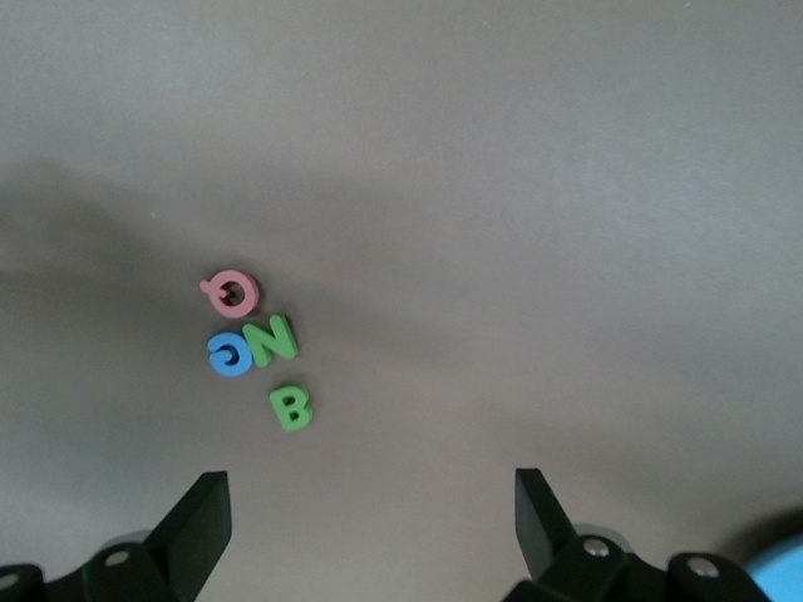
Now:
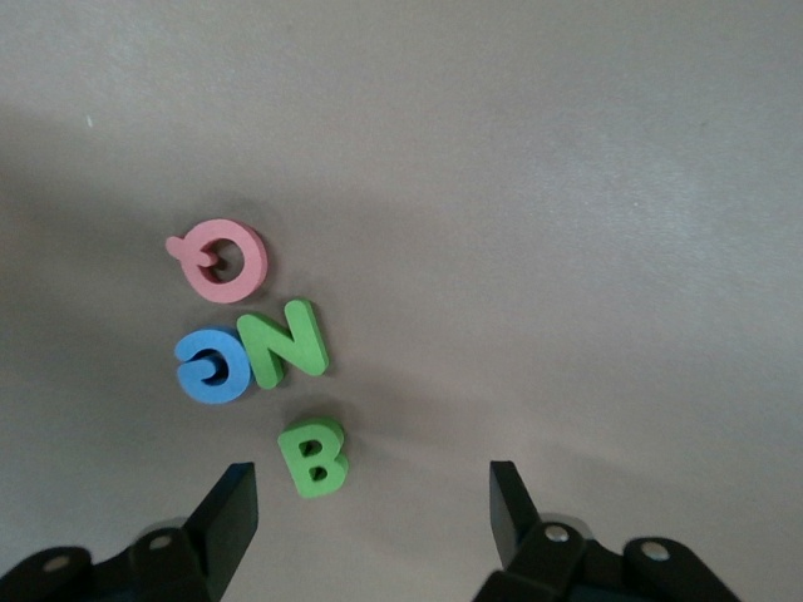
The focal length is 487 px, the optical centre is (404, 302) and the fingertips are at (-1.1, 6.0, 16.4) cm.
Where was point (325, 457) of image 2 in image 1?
[297, 406]
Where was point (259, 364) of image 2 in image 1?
[256, 352]
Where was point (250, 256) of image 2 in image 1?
[248, 291]
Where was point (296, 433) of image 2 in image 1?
[280, 392]
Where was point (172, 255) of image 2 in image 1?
[203, 291]
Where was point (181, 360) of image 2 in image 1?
[211, 351]
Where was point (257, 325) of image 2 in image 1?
[254, 330]
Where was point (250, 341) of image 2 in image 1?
[250, 339]
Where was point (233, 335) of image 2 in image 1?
[241, 336]
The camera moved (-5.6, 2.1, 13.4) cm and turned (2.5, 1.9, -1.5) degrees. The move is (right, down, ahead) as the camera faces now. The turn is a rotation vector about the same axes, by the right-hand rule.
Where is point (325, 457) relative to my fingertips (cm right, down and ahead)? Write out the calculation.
In image 1: (297, 406)
Lens distortion: small
Corrected for the turn = (297, 406) rotated by (-2.5, -1.9, 1.5) degrees = (276, 426)
Parallax in x = 276 - 325 = -49 px
Pixels from centre = 276 - 404 = -128 px
Depth = (focal length · move right - pixels from centre · move ahead) / parallax = (487 · (-5.6) - (-128) · 13.4) / (-49) = (-2727.2 - (-1715.2)) / (-49) = -1012 / (-49) = 20.7 cm
Right of the camera = (x - centre x) · depth / focal length = (325 - 404) · 20.7 / 487 = -3.4 cm
Down from the camera = (y - centre y) · depth / focal length = (457 - 302) · 20.7 / 487 = 6.6 cm
From the fingertips = (right, down, depth) - fingertips = (-3.4, 6.6, 20.7) - (-1.1, 6.0, 16.4) = (-2.3, 0.6, 4.3) cm
Between the fingers? no
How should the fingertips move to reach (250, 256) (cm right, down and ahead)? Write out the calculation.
In image 1: (248, 291)
Lens distortion: small
Corrected for the turn = (248, 291) rotated by (-2.5, -1.9, 1.5) degrees = (230, 308)
Parallax in y = 308 - 256 = 52 px
Pixels from centre = 308 - 302 = 6 px
Depth = (focal length · move down - pixels from centre · move ahead) / parallax = (487 · 2.1 - 6 · 13.4) / 52 = (1022.7 - 80.4) / 52 = 942.3 / 52 = 18.1 cm
Right of the camera = (x - centre x) · depth / focal length = (250 - 404) · 18.1 / 487 = -5.7 cm
Down from the camera = (y - centre y) · depth / focal length = (256 - 302) · 18.1 / 487 = -1.7 cm
From the fingertips = (right, down, depth) - fingertips = (-5.7, -1.7, 18.1) - (-1.1, 6.0, 16.4) = (-4.6, -7.7, 1.7) cm
Between the fingers? no
